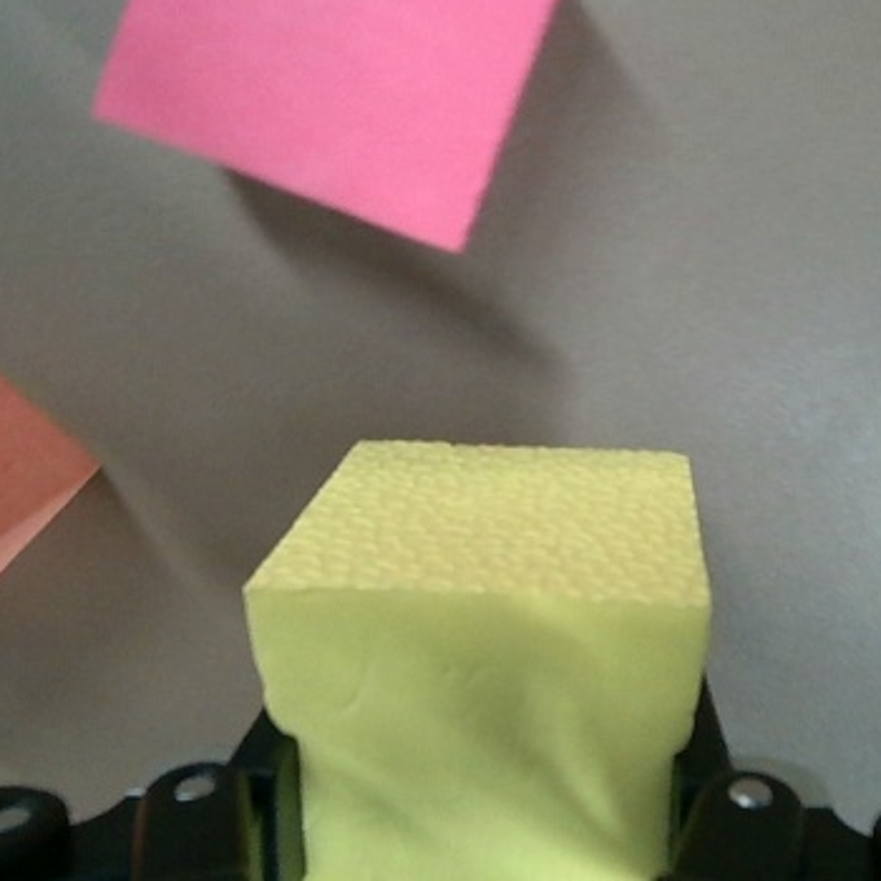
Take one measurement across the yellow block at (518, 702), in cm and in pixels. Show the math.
True size ≈ 5.5 cm
Edges: (268, 702), (693, 702)
Size in pixels = 693 − 268 = 425 px
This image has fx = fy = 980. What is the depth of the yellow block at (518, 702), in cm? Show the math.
Depth = focal length × true size ÷ size in pixels = 980 × 5.5 ÷ 425 = 12.7 cm
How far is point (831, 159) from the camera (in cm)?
21.3
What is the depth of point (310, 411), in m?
0.215
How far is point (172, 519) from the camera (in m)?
0.218
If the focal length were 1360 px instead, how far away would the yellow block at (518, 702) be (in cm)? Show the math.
Depth = focal length × true size ÷ size in pixels = 1360 × 5.5 ÷ 425 = 17.6 cm
